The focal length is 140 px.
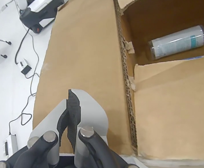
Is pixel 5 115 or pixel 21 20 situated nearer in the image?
pixel 5 115

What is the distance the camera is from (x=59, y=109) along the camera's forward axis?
4.25 inches

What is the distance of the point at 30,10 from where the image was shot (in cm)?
176.2

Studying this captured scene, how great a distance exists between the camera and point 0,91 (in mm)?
1627

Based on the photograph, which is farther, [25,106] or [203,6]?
[25,106]

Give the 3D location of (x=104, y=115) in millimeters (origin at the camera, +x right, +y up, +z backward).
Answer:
(1, -24, -102)

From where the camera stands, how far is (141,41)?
323mm

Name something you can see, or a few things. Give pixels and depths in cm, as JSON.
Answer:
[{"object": "spray bottle", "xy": [186, 39], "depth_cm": 27.9}]

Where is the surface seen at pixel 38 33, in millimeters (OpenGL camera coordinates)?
(-954, 773, -1985)

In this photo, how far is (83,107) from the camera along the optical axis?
0.101 meters

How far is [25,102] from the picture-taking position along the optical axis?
1332mm

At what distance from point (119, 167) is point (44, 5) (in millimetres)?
2139

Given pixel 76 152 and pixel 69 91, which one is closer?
pixel 76 152

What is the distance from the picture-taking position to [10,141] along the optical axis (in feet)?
3.363

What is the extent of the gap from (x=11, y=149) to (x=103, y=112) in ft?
4.176

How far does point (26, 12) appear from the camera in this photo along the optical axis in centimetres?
177.1

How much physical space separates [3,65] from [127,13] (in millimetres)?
2326

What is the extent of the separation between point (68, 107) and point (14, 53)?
2361 millimetres
